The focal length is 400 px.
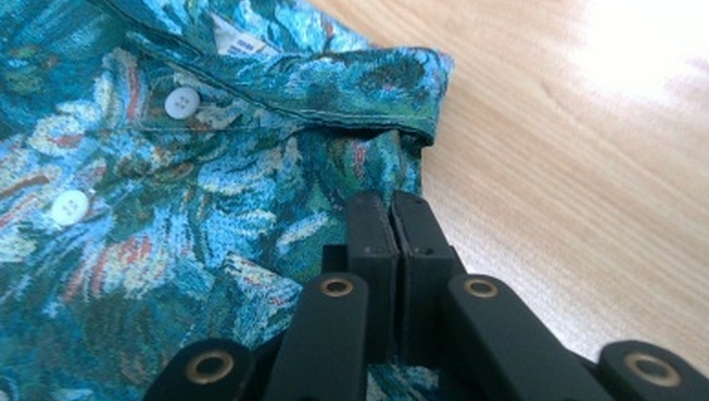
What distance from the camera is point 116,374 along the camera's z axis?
0.358 feet

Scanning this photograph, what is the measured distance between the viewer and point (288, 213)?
4.56 inches

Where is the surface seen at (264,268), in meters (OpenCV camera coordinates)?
(-0.027, 0.020, 0.118)

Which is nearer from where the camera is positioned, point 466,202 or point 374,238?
point 374,238

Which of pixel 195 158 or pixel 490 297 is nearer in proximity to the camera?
pixel 490 297

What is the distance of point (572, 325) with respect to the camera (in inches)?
4.84

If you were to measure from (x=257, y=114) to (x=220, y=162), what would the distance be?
2.1 cm

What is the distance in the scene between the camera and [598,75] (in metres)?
0.160

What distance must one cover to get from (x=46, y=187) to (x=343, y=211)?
0.348 ft

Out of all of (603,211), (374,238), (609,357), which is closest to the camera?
(609,357)

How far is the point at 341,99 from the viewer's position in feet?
0.425

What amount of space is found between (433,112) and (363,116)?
0.023m

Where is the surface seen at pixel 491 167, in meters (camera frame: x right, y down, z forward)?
(0.049, -0.012, 0.143)

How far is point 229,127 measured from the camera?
0.456 feet

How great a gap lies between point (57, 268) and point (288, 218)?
0.077m

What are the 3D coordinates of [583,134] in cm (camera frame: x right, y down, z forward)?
(8.5, -2.5, 14.9)

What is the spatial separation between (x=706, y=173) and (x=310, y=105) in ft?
0.467

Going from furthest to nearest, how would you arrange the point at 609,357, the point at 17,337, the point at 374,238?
1. the point at 17,337
2. the point at 374,238
3. the point at 609,357

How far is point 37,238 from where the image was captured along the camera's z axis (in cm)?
12.7

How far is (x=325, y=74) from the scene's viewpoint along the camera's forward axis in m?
0.135

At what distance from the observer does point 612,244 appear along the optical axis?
13.3cm

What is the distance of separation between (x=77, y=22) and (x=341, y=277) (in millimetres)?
159

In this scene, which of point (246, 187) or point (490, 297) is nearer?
point (490, 297)
